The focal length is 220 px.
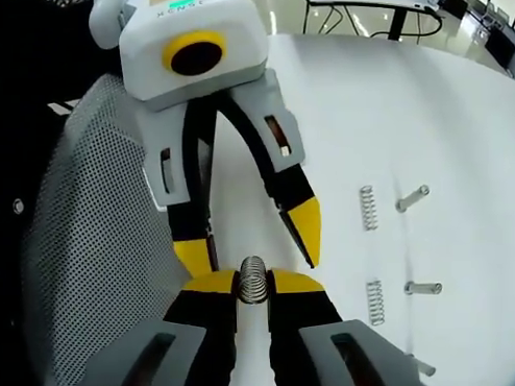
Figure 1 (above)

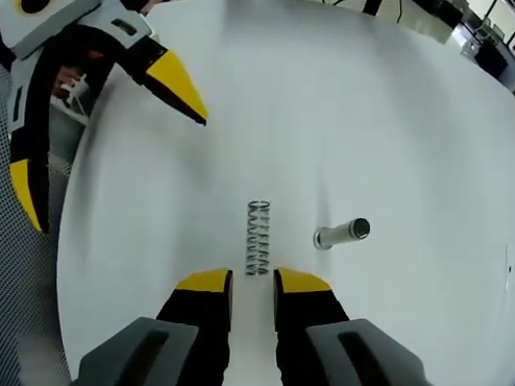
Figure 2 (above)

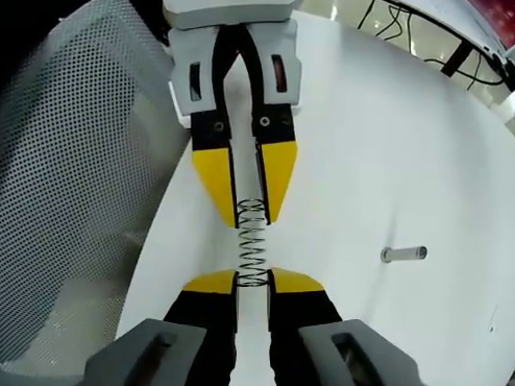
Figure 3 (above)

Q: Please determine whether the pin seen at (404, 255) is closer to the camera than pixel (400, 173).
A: Yes
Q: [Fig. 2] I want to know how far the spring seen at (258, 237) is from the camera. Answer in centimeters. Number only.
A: 15.3
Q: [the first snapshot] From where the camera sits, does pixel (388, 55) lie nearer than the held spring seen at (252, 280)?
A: No
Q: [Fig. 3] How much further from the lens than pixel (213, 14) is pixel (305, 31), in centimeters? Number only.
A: 19.2
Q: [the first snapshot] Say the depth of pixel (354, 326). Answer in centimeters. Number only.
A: 5.6
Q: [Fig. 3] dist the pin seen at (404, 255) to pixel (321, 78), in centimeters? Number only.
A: 23.2
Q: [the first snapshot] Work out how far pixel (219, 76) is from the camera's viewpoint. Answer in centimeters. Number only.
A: 9.8
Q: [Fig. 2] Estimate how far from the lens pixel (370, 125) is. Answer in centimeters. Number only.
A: 18.8
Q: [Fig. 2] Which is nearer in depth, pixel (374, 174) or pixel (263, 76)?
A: pixel (374, 174)
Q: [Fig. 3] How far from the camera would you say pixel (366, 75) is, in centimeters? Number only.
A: 26.4
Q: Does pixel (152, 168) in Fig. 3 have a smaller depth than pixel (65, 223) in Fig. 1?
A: No
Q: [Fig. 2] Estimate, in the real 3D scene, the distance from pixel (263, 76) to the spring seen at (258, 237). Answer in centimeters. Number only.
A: 15.4
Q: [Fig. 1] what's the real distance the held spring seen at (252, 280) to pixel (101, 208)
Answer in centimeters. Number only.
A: 15.2
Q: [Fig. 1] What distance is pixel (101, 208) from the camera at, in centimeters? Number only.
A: 16.6
